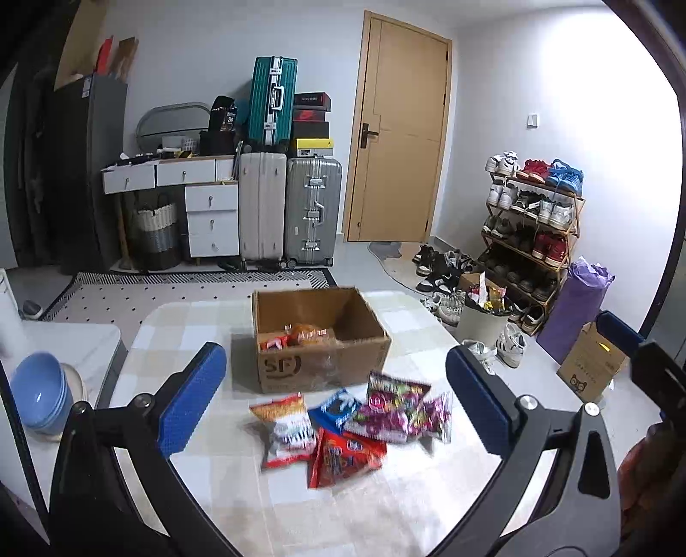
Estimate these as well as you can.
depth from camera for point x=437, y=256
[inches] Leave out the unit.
85.3
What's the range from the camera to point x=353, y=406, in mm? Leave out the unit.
371
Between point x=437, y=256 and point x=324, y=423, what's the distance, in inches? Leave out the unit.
80.9
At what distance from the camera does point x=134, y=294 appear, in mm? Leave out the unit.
1299
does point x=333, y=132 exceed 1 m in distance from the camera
yes
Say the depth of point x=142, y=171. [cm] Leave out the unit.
124.7
